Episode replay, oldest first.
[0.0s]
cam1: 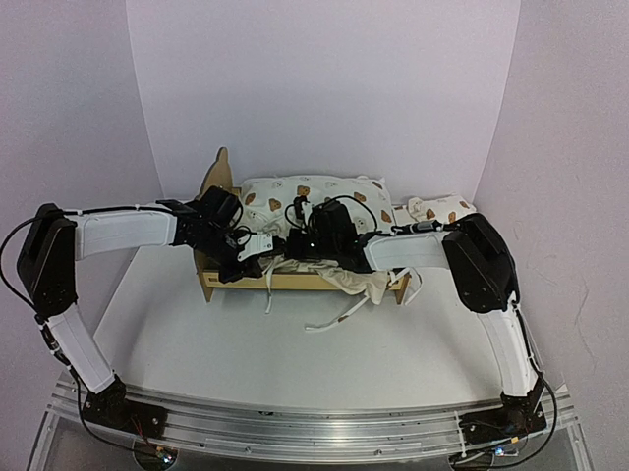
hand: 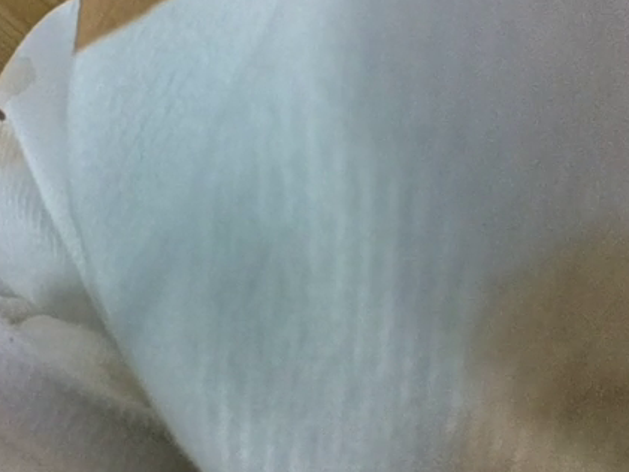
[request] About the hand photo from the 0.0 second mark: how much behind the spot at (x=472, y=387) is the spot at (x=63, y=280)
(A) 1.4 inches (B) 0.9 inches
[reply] A
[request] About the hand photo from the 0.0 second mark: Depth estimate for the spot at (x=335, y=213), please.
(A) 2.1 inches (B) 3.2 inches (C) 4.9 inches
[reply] A
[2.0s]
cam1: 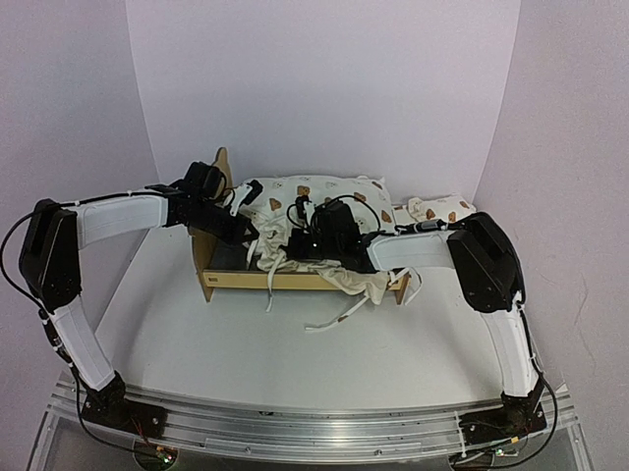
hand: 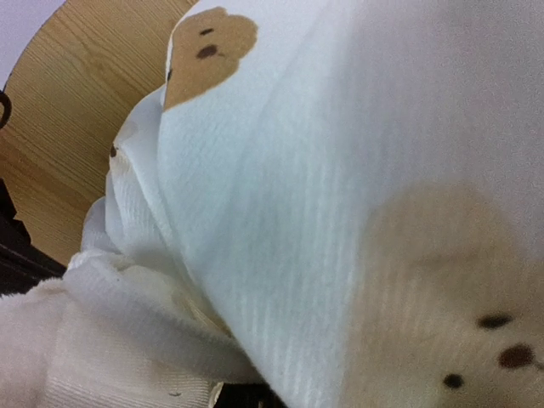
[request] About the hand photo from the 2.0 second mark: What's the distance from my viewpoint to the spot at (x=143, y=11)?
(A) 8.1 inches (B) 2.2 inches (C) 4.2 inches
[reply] A
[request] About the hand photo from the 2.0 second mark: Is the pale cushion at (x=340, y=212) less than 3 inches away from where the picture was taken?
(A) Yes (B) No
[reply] A
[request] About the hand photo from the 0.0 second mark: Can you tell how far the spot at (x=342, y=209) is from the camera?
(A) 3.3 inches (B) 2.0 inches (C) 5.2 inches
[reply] B
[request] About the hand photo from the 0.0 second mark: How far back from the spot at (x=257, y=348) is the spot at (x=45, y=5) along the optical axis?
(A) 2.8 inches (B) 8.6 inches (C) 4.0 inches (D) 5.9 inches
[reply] D
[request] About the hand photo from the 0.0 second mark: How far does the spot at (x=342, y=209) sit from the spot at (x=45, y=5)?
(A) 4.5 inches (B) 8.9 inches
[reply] B
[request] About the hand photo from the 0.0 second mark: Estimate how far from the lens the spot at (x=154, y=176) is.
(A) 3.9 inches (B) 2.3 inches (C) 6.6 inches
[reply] B
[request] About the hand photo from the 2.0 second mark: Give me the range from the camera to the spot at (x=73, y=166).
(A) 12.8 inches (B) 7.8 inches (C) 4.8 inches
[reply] B
